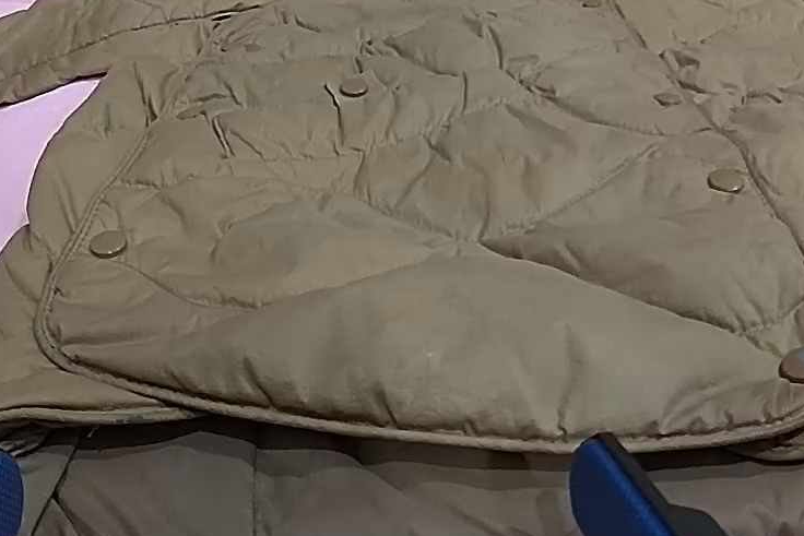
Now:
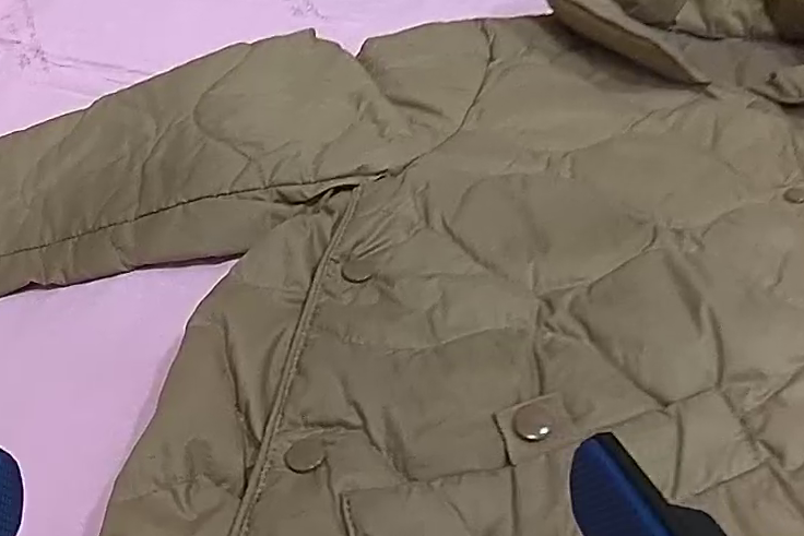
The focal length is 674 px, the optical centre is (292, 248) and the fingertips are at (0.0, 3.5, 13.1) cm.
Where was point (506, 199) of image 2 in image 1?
[347, 9]
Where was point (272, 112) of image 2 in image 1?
out of view
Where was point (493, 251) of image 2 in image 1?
[332, 25]
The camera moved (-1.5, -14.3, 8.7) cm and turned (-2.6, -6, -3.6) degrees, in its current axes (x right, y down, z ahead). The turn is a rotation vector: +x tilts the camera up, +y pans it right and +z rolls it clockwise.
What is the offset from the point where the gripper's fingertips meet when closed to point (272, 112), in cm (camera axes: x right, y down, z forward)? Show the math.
In image 1: out of view, so can't triangulate
Depth by eye ≈ 36.6 cm
Right of the camera = (x − centre x) × depth ÷ focal length = (272 − 292) × 36.6 ÷ 674 = -1.1 cm
Down from the camera = (y − centre y) × depth ÷ focal length = (112 − 248) × 36.6 ÷ 674 = -7.4 cm
Offset = (right, down, depth) − fingertips = (-1.1, -7.4, 36.6) − (0.0, 3.5, 13.1) = (-1.1, -10.9, 23.5) cm
Between the fingers? no
